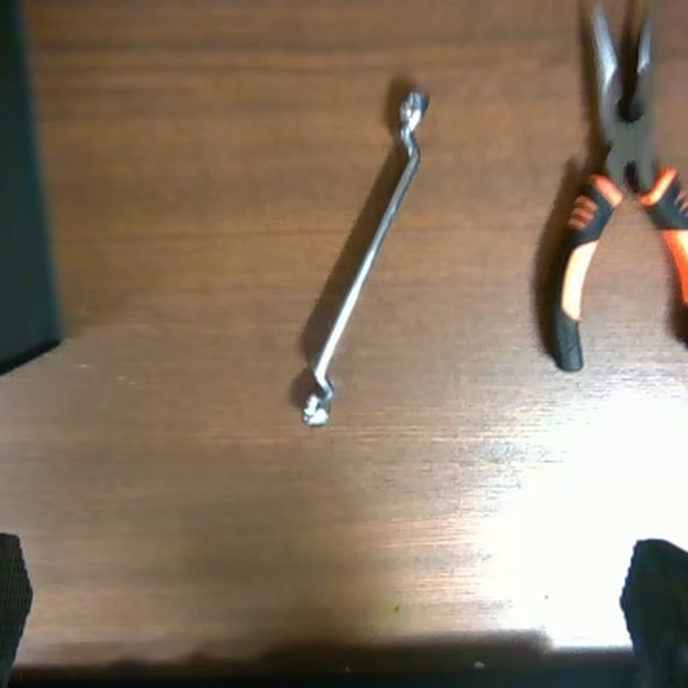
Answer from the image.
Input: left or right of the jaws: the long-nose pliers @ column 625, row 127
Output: Relative to the end effector, the long-nose pliers @ column 625, row 127 falls on the right.
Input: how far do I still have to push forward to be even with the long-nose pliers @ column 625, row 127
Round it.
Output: The forward offset of the long-nose pliers @ column 625, row 127 from the gripper's fingertips along the approach axis is 23 cm.
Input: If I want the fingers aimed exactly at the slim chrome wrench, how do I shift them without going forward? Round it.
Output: The horizontal and vertical correction to target the slim chrome wrench is 4 cm right and 5 cm up.
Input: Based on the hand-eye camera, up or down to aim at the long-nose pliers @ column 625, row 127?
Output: In image space, the end effector points at the long-nose pliers @ column 625, row 127 after moving up.
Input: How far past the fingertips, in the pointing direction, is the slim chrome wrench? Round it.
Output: Projected onto the approach axis, the distance from the fingertips to the slim chrome wrench comes to 23 cm.
